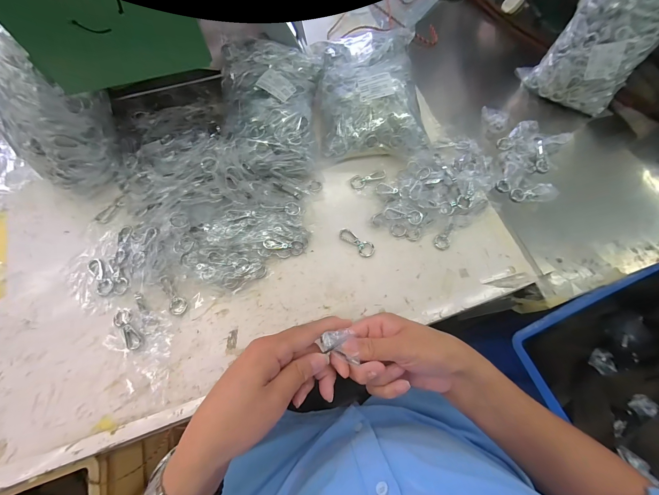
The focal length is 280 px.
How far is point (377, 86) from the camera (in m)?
0.419
